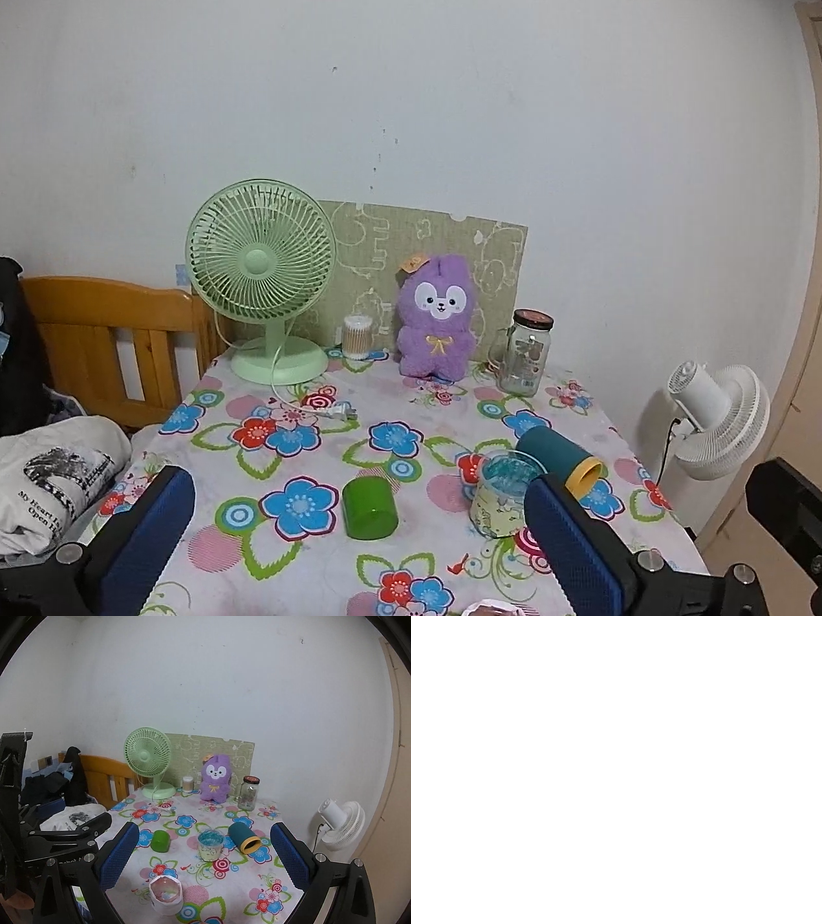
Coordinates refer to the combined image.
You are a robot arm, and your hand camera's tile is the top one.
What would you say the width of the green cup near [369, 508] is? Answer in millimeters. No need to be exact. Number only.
52
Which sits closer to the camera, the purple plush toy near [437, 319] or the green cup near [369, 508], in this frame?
green cup
